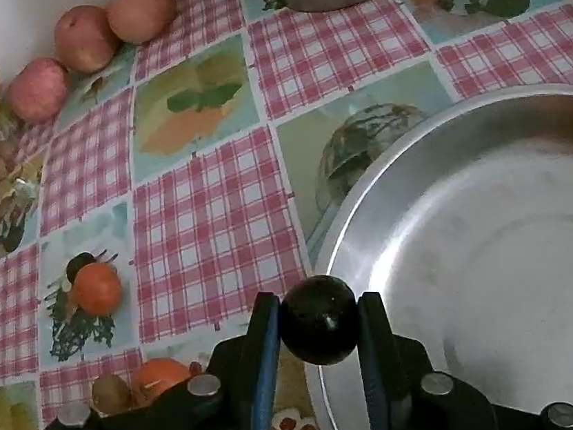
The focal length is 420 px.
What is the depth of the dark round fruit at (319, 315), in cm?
12.0
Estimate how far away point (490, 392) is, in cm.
17.2
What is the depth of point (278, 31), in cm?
33.3
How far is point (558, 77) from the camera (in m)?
0.226
